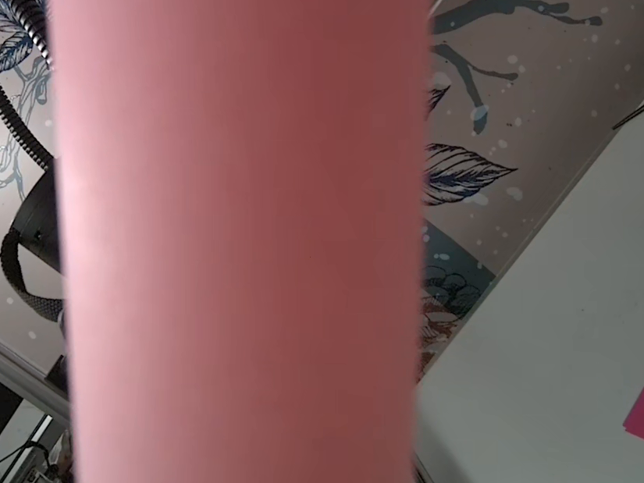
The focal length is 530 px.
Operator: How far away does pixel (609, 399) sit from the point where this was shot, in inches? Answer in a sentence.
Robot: Relative to the camera, pixel (609, 399) sits at a depth of 23.1 in.
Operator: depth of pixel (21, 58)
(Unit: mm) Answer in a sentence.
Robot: The estimated depth of pixel (21, 58) from the camera is 695 mm.
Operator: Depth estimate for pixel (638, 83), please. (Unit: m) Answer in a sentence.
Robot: The z-distance from the camera to pixel (638, 83) is 0.893 m.
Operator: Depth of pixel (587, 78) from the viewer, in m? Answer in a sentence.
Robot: Relative to the camera, pixel (587, 78) sits at a depth of 0.882 m.
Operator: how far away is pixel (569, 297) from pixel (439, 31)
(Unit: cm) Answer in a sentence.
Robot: As the crow flies, pixel (439, 31) to pixel (569, 297) is 39.5 cm.
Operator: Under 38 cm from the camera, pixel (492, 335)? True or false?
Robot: False.
